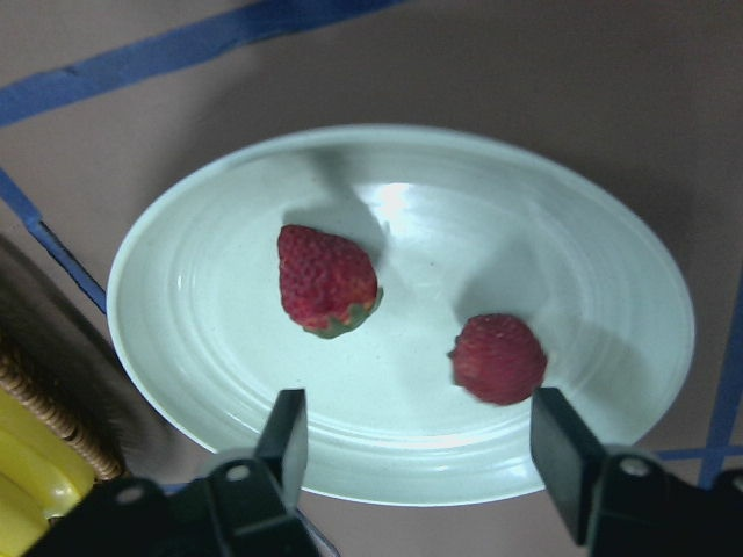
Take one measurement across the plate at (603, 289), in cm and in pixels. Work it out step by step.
Physical size ≈ 18.4 cm
Edges: (108, 304), (693, 327)
Size in the image = sqrt((693 - 108)^2 + (327 - 304)^2) = 585 px
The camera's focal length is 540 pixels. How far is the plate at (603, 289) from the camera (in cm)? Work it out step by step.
Distance from the camera = focal length * physical size / size in the image = 540 * 18.4 / 585 = 17.0 cm
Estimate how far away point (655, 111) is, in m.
0.14
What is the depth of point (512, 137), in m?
0.15
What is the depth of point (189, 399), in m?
0.23
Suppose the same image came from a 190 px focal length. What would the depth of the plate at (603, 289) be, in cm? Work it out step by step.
Distance from the camera = focal length * physical size / size in the image = 190 * 18.4 / 585 = 6.0 cm
